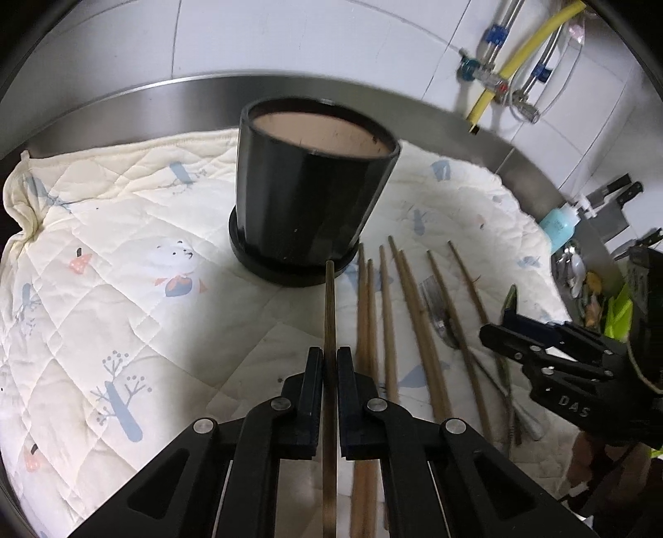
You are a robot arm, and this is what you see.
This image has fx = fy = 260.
Of the two, the black pot seen at 307,199 and the quilted cloth seen at 124,257, the one nearest the camera is the black pot.
Of the two, the spot at 535,290 and the fork seen at 439,315, the one nearest the camera is the fork seen at 439,315.
Of the two, the spot at 191,341 and the spot at 384,341, the one nearest the camera is the spot at 191,341.
Of the two, the spot at 450,266 and the spot at 444,206, the one nearest the camera is the spot at 450,266.
The spot at 480,416 has a depth from the camera of 0.168 m.
The real-world distance between the spot at 191,341 and the black pot seen at 307,199 is approximately 0.116 m.
